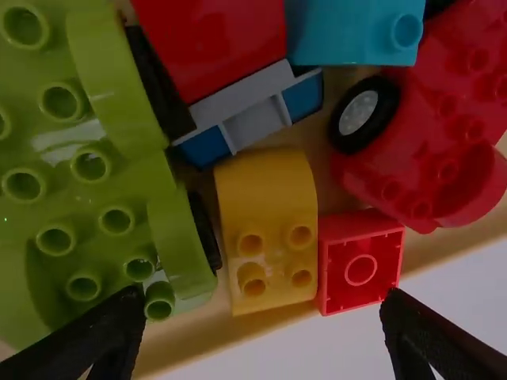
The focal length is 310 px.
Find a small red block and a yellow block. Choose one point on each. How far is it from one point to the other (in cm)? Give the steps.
Small red block: pixel (360, 264), depth ≈ 11.7 cm
Yellow block: pixel (267, 229), depth ≈ 10.1 cm
Difference across the image ≈ 3.9 cm
Depth difference = 11.7 − 10.1 = 1.6 cm
Distance = √(difference across the image² + depth difference²) = √(3.9² + 1.6²) = 4.2 cm
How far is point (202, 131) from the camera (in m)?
0.090
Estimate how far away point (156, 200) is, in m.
0.086
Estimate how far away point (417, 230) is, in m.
0.117
